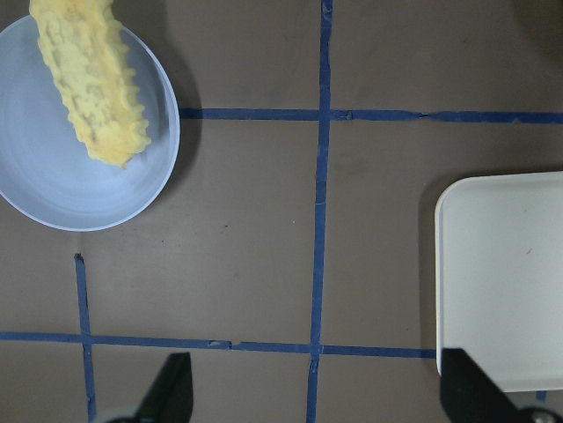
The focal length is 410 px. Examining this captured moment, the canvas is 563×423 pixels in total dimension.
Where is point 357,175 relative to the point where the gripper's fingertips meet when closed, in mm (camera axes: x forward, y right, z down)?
(233, 60, -92)

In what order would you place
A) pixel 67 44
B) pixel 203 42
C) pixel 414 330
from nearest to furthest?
1. pixel 67 44
2. pixel 203 42
3. pixel 414 330

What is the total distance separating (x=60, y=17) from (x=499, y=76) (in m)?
0.374

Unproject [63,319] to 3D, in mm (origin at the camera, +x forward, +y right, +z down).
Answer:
(438, -236, 116)

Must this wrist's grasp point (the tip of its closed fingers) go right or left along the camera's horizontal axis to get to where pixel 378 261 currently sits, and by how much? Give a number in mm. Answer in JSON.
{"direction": "right", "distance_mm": 83}

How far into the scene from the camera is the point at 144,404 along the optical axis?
11.2 centimetres

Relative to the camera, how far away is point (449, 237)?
397 mm

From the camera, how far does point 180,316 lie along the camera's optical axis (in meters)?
0.430

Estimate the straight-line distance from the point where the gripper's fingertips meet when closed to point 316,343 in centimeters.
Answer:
28.0

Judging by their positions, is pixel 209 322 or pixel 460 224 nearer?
pixel 460 224

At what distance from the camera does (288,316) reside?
42.4 centimetres

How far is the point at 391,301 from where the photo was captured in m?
0.415

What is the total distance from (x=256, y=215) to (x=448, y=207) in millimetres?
185

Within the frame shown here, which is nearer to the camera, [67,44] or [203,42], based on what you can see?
[67,44]

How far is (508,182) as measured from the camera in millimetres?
384

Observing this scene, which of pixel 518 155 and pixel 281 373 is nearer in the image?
pixel 518 155

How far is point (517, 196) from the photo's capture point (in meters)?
0.387

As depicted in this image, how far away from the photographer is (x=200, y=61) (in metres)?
0.382

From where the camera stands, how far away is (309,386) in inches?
17.20

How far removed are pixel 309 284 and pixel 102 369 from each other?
24.7 centimetres

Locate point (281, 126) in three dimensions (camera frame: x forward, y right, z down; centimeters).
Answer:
(38.9, -0.2, -8.1)

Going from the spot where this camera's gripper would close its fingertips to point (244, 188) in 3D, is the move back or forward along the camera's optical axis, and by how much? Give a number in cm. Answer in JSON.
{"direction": "forward", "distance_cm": 24.1}

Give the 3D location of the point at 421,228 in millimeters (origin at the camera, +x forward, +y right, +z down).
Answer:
(399, 135, 17)

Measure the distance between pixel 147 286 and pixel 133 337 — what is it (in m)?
0.061

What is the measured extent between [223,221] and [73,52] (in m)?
0.193

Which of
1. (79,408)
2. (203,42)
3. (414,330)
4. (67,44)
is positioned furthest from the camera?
(79,408)

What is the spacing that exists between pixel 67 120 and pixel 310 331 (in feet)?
1.053
